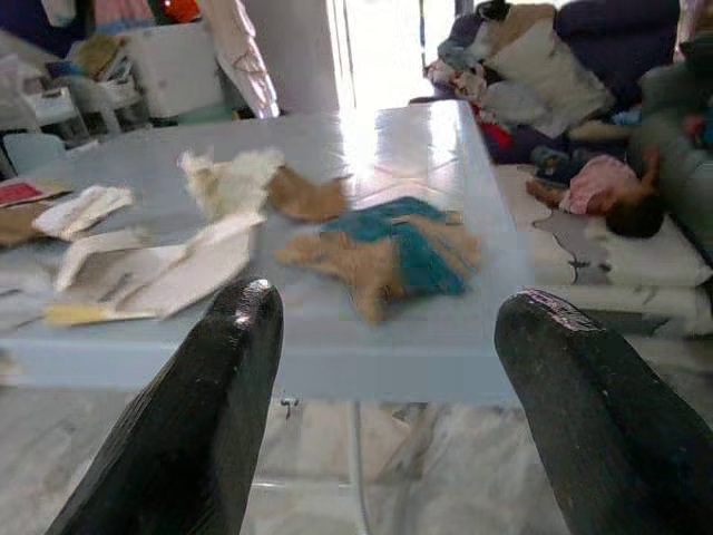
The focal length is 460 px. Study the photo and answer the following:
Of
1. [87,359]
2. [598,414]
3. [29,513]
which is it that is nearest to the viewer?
[598,414]

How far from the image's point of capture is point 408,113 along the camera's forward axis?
0.846 metres

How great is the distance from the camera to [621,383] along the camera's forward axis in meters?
0.066

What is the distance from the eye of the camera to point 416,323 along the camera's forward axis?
261mm

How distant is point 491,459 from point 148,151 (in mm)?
945

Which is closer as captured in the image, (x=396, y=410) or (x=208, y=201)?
(x=208, y=201)

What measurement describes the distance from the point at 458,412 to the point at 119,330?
970 millimetres

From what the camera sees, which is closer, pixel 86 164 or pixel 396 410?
pixel 86 164

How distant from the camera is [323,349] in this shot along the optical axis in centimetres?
25.4

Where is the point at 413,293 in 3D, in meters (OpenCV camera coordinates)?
(0.035, 0.019, 0.287)

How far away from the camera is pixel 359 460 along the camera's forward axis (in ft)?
2.626

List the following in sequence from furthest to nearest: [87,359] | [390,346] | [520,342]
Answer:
[87,359], [390,346], [520,342]

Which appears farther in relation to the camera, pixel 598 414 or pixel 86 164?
pixel 86 164

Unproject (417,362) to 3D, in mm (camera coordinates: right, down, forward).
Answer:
(31, 53, 245)

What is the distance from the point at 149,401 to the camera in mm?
62

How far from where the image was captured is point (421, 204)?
1.360 feet

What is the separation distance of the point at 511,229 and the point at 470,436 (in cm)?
82.6

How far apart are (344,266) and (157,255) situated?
181 mm

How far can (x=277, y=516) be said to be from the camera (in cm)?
93.3

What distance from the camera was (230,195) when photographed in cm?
45.2

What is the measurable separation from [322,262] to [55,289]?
213 mm

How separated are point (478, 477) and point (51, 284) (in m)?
0.901

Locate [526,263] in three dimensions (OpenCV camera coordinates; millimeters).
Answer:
(115, 0, 311)
